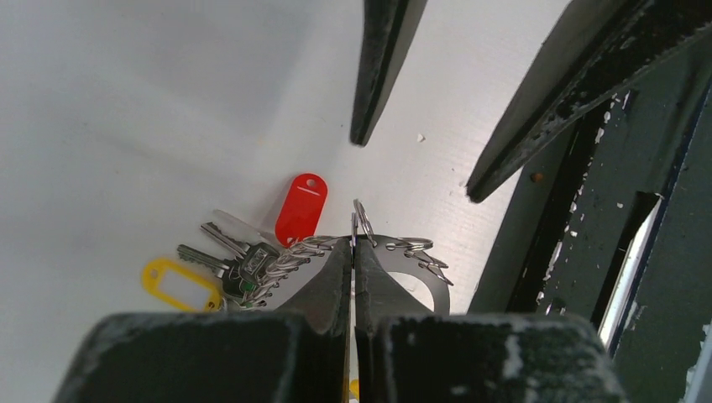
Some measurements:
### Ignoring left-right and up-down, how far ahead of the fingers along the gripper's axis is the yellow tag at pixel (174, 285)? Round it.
2 cm.

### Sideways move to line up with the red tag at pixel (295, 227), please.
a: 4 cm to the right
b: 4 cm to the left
b: 4 cm to the left

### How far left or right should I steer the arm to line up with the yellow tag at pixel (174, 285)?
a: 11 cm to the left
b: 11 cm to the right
a: 11 cm to the left

